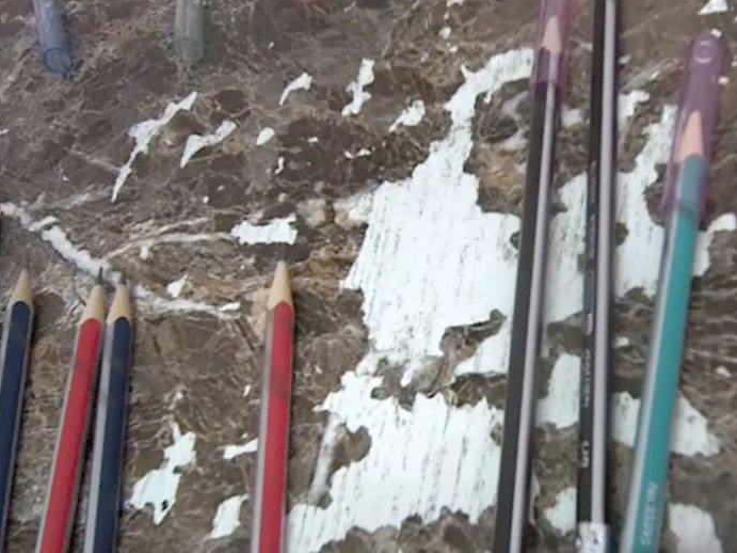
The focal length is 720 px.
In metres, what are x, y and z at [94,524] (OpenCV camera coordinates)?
(-0.065, 0.058, 0.191)

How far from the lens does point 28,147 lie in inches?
11.69

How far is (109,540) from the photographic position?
0.191 metres

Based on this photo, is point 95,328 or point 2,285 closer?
point 95,328

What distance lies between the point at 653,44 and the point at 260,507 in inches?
5.76

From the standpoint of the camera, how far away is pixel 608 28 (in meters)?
0.182

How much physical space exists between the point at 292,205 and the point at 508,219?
6.9 centimetres

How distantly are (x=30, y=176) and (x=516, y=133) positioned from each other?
0.609ft

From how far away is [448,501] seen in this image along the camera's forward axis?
15.5 centimetres

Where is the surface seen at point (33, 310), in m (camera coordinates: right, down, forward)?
(-0.102, 0.011, 0.252)

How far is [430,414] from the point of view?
16.7 centimetres

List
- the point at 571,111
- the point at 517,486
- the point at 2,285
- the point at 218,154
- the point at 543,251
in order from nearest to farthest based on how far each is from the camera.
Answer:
the point at 517,486 < the point at 543,251 < the point at 571,111 < the point at 218,154 < the point at 2,285

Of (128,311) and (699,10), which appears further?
(128,311)

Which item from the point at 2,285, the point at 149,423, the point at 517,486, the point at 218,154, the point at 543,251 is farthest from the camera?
the point at 2,285

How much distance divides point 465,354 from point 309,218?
6.7 cm

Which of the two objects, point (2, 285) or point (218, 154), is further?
point (2, 285)

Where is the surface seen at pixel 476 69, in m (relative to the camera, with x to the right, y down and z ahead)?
(0.033, -0.055, 0.208)

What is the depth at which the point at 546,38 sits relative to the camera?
0.627 feet

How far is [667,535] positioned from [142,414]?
14.3 centimetres

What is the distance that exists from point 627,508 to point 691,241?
0.055 meters

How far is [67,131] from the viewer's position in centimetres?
29.0

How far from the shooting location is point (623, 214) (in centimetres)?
16.5

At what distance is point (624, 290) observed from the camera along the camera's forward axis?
15.6cm
